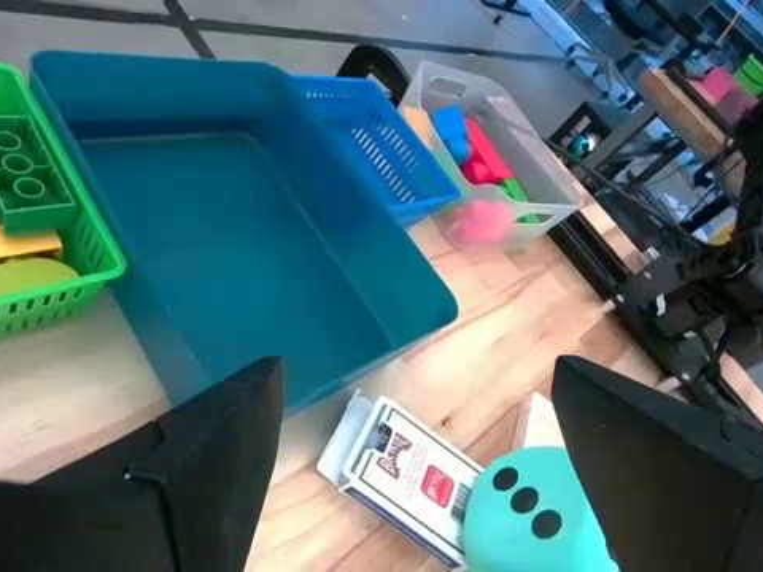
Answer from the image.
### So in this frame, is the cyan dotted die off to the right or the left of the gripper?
right

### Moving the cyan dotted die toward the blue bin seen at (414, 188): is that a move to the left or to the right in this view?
left

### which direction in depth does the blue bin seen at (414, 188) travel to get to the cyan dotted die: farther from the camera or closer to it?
closer

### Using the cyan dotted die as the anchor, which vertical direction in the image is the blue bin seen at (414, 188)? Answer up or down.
up

